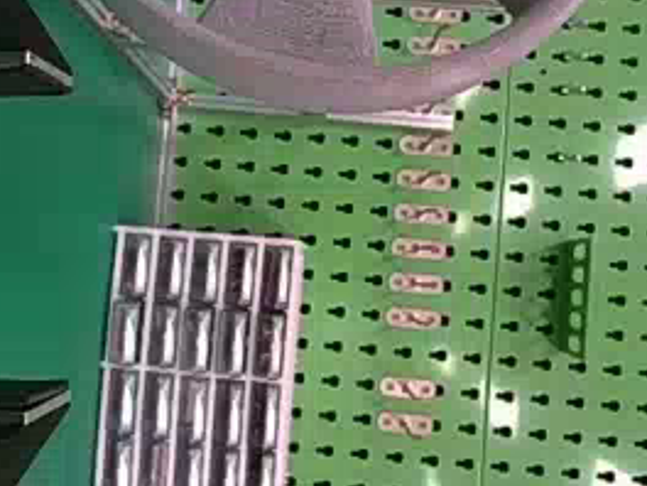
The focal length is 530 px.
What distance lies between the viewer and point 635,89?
0.782m

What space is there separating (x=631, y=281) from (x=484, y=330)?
0.731ft

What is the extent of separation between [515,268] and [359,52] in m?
0.597

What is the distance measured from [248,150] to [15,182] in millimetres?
397

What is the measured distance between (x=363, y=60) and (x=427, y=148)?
54.5 centimetres

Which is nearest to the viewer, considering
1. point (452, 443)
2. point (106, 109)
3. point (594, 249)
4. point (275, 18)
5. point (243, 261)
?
point (275, 18)

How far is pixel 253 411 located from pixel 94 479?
0.205 meters

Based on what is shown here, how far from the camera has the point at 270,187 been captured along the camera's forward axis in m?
0.777

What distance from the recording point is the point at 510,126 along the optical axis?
2.558 feet

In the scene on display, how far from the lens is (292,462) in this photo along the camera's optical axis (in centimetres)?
76.0

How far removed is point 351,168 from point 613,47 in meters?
0.425

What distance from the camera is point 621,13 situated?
78.6cm

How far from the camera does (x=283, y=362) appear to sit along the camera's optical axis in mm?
612

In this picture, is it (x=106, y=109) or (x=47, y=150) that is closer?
(x=47, y=150)

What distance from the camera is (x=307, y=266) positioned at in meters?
0.772

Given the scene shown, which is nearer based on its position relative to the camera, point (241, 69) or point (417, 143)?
point (241, 69)

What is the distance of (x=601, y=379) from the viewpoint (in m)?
0.765

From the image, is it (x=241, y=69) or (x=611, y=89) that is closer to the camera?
(x=241, y=69)

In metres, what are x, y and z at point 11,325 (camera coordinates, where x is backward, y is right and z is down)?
(-0.431, -0.260, 0.068)

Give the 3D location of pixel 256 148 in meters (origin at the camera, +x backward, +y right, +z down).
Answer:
(-0.780, -0.100, -0.140)

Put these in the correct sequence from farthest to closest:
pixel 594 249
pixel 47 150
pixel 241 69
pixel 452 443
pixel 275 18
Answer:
pixel 452 443
pixel 594 249
pixel 47 150
pixel 275 18
pixel 241 69

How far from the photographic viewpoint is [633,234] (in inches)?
30.43

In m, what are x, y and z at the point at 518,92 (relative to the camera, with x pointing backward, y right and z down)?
(-0.782, 0.285, -0.221)
